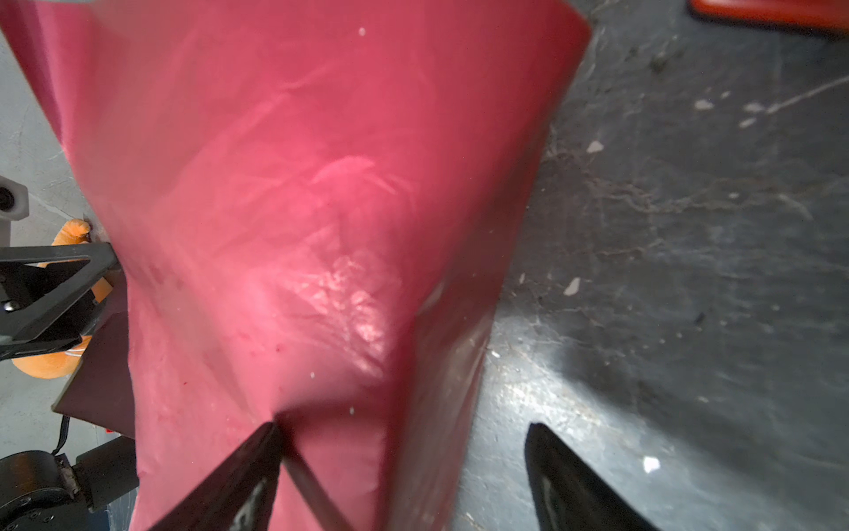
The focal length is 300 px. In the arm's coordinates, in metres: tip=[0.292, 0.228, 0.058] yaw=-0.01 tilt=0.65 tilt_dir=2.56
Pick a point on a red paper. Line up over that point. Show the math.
Red paper: at (302, 150)
Where the gripper would land: (463, 369)
Gap right in the picture ≈ -0.004 m
Gap up in the picture ≈ 0.076 m
Picture right, in the arm's axes = (cos(yaw), sin(yaw)) = (cos(-0.01), sin(-0.01)) = (1.000, -0.010)
Picture up, in the arm's axes = (-sin(yaw), cos(yaw)) = (0.010, 1.000)
Move = gap right · picture right + gap up · picture up = -0.004 · (1.000, -0.010) + 0.076 · (0.010, 1.000) = (-0.003, 0.076) m
Target = tip + move = (0.292, 0.228) + (-0.003, 0.076) = (0.289, 0.304) m
Length of the move = √((-0.003)² + 0.076²) = 0.076 m
Lined up to begin with (within 0.02 m)? 0.076 ≥ 0.02, so no
